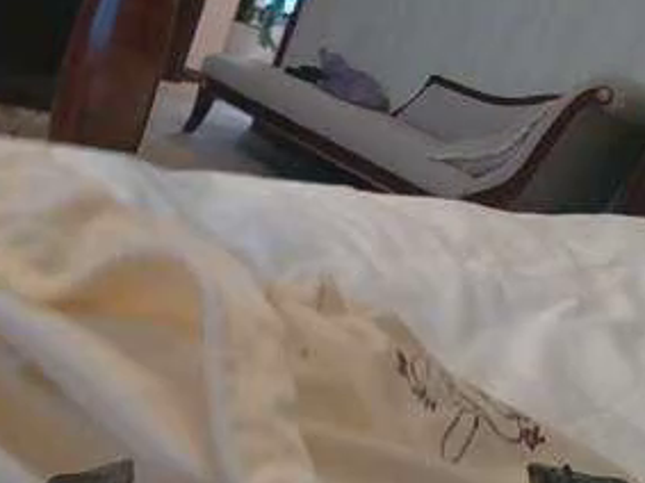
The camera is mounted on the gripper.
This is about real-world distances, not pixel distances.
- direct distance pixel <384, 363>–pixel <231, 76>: 3.75 m
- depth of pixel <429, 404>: 0.32 m
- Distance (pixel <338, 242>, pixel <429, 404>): 0.40 m
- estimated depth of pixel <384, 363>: 0.33 m
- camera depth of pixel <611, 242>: 1.27 m
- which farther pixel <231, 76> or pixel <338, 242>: pixel <231, 76>
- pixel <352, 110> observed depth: 3.85 m
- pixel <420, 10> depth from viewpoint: 4.24 m
